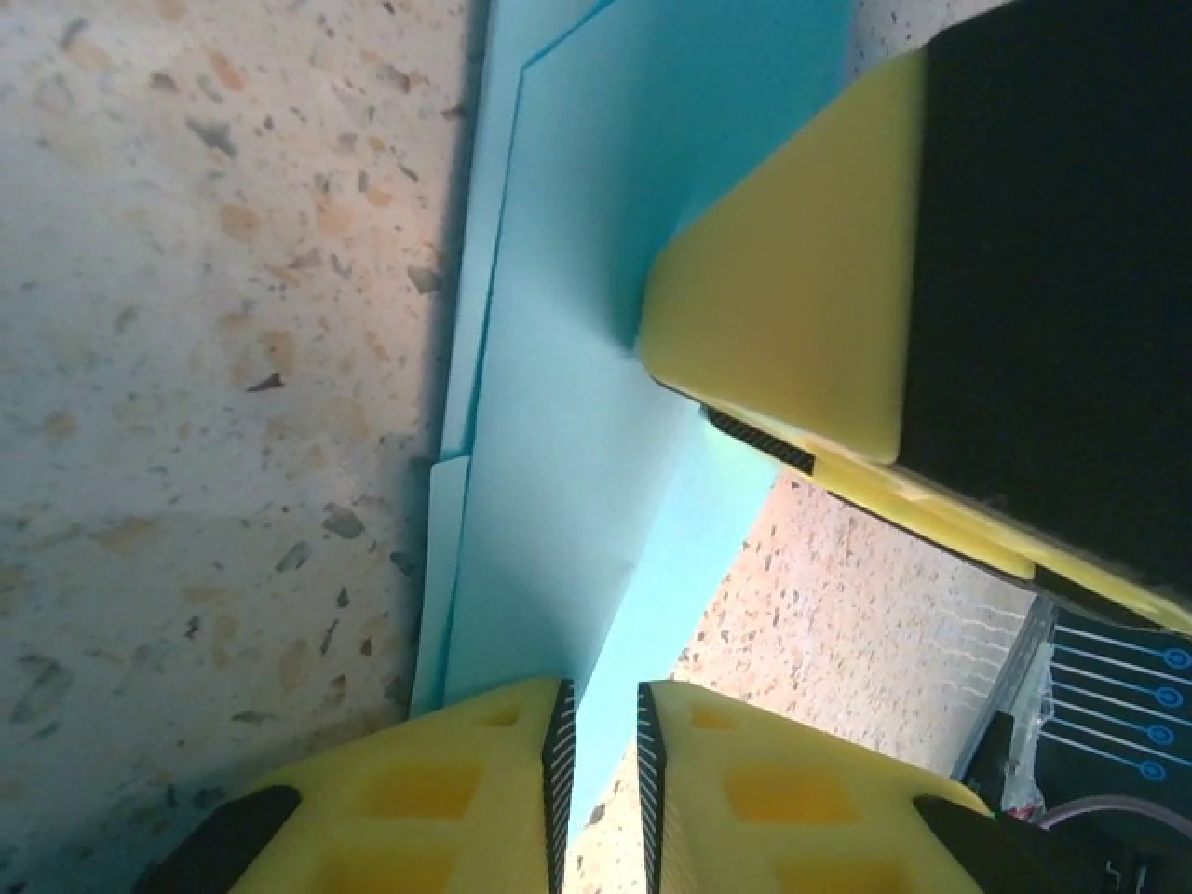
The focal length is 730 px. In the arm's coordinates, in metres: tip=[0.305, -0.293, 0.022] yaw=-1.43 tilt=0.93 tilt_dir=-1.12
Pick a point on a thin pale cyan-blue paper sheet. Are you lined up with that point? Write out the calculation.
Thin pale cyan-blue paper sheet: pixel (598, 511)
Spot straight below the gripper: (538, 681)
Gap right in the image: about 0.013 m
Gap up in the image: about 0.021 m
Image right, in the arm's axes = (cos(yaw), sin(yaw)) = (cos(-1.43), sin(-1.43)) = (0.140, -0.990)
Image up, in the arm's axes = (-sin(yaw), cos(yaw)) = (0.990, 0.140)
Move = gap right * image right + gap up * image up = 0.013 * (0.140, -0.990) + 0.021 * (0.990, 0.140) = (0.023, -0.010) m
New position = tip + move = (0.305, -0.293) + (0.023, -0.010) = (0.328, -0.303) m
Length of the move = sqrt(0.023^2 + (-0.010)^2) = 0.025 m
Lined up (within 0.02 m)? 0.025 >= 0.02, so no
